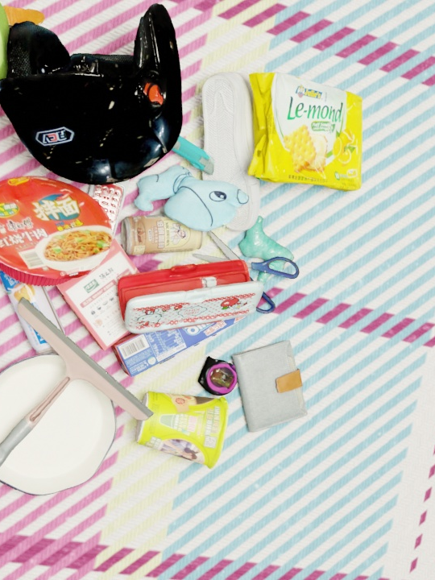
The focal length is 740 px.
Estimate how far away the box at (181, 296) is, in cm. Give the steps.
Endpoints: (120, 311), (263, 287)
Actual span: about 20.8 cm
Span in the image = sqrt((263 - 120)^2 + (311 - 287)^2) = 145 px
Distance = focal length * actual span / span in the image = 740 * 20.8 / 145 = 106.2 cm
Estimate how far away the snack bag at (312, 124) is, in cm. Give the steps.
Endpoints: (291, 75), (291, 183)
Actual span: about 16.6 cm
Span in the image = 183 - 75 = 108 px
Distance = focal length * actual span / span in the image = 740 * 16.6 / 108 = 113.7 cm
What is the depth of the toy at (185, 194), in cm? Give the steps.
Endpoints: (138, 181), (236, 215)
Actual span: about 15.4 cm
Span in the image = sqrt((236 - 138)^2 + (215 - 181)^2) = 104 px
Distance = focal length * actual span / span in the image = 740 * 15.4 / 104 = 109.6 cm
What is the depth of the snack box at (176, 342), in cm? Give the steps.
Endpoints: (125, 372), (235, 319)
Actual span: about 18.7 cm
Span in the image = sqrt((235 - 125)^2 + (372 - 319)^2) = 122 px
Distance = focal length * actual span / span in the image = 740 * 18.7 / 122 = 113.4 cm
